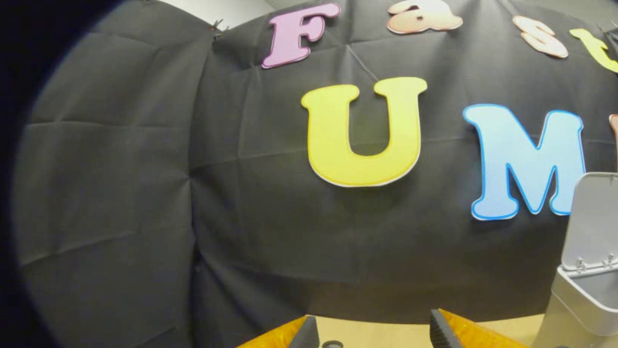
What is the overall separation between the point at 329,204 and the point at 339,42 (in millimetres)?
625

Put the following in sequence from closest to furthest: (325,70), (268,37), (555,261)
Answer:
(555,261) → (325,70) → (268,37)

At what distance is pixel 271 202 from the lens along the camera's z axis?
0.697 metres

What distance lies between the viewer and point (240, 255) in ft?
2.423

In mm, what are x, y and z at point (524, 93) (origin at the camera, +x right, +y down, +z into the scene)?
(541, -287, 419)

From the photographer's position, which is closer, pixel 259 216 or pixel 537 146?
pixel 537 146

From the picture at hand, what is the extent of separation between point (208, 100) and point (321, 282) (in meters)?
0.843

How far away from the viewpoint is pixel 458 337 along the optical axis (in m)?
0.074

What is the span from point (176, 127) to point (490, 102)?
103.1cm

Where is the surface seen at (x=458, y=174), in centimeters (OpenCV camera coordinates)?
(36.7, -1.0, 51.6)

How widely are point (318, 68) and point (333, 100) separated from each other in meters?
0.172

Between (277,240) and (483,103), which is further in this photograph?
(277,240)

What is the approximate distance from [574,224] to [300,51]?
93.8 cm

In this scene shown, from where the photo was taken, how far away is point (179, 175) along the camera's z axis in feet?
2.661

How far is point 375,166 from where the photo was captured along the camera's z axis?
58.7 centimetres

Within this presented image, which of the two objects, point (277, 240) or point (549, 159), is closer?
point (549, 159)

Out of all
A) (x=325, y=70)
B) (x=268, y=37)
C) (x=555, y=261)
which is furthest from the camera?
(x=268, y=37)

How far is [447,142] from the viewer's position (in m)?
0.540

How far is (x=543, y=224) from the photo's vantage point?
378 millimetres

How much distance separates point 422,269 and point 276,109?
0.678 m

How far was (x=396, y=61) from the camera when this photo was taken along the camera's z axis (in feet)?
2.086

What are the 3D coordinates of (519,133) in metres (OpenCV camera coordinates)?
(0.514, -0.147, 0.430)

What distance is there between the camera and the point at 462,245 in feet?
1.567
